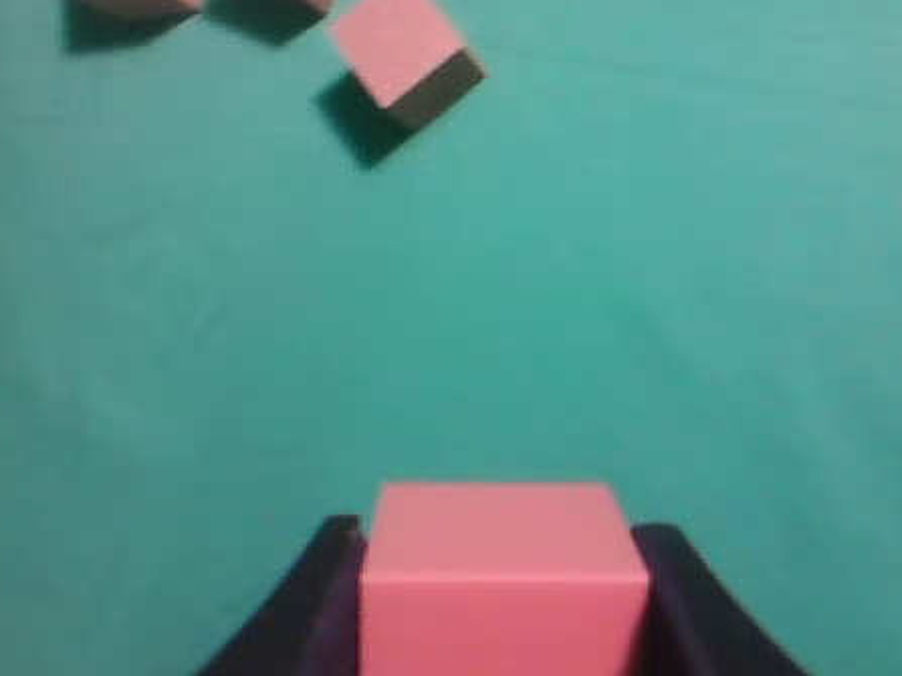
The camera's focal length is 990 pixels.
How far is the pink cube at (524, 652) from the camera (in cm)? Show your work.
Real span: about 2.9 cm
Endpoints: (362, 652), (636, 652)
Apparent span = 636 - 362 = 274 px
Distance from the camera = focal length * real span / apparent span = 990 * 2.9 / 274 = 10.5 cm
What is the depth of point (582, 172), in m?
0.302
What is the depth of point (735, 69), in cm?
29.5
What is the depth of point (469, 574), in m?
0.103
